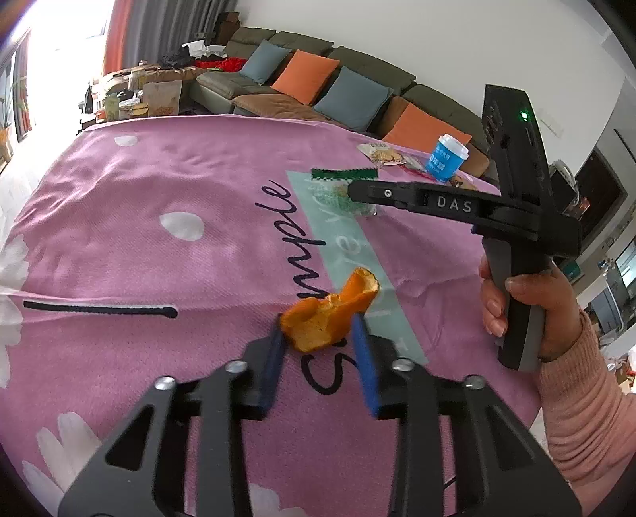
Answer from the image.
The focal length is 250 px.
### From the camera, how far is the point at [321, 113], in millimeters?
In this image, the depth of the point at [321, 113] is roughly 1406 millimeters.

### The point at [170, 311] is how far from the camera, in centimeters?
Seen from the camera, the point at [170, 311] lies at a depth of 10.8 centimeters.

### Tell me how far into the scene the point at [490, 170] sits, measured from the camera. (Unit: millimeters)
The range from the camera to the point at [490, 170] is 1240 millimeters.

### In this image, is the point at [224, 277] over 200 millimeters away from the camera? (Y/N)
N.

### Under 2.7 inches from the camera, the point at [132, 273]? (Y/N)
N.

